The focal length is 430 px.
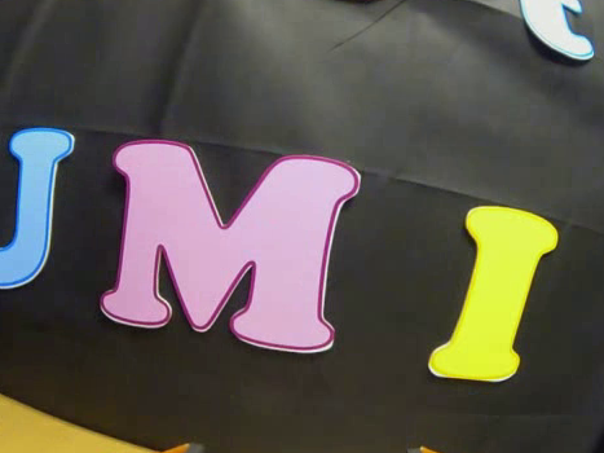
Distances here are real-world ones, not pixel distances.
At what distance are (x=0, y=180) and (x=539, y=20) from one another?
102.6cm

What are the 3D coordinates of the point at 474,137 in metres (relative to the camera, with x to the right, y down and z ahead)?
(0.264, -0.161, 0.591)

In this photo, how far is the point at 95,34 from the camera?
1.963 ft

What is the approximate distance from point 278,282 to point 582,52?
0.74m

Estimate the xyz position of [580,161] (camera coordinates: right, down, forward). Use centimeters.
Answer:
(47.4, -14.2, 59.1)

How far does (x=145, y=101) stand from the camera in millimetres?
591

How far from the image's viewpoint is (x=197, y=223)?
57.9cm

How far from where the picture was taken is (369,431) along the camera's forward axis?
58.7cm

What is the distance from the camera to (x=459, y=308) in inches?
22.90

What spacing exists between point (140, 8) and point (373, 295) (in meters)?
0.68

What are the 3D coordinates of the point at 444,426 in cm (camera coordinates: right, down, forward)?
(23.8, 37.0, 58.2)

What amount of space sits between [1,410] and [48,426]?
0.14 meters

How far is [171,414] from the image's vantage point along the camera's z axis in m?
0.60

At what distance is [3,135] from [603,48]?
1.16 meters

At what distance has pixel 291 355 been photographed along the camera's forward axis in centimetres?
58.4

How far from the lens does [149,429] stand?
610mm

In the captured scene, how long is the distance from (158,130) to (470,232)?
0.50 m

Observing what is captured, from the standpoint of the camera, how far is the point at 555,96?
59.6cm
